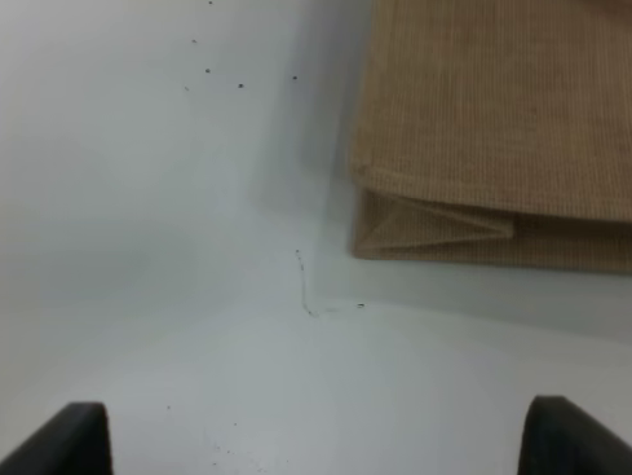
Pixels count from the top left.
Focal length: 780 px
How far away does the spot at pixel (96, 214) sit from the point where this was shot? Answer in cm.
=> 42.2 cm
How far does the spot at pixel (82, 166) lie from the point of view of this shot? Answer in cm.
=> 43.9 cm
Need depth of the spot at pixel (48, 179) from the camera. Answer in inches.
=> 17.1 in
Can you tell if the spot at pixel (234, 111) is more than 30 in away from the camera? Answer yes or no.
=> no
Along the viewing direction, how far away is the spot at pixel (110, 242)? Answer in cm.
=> 41.2 cm
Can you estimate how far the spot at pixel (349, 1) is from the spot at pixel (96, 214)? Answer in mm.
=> 225 mm
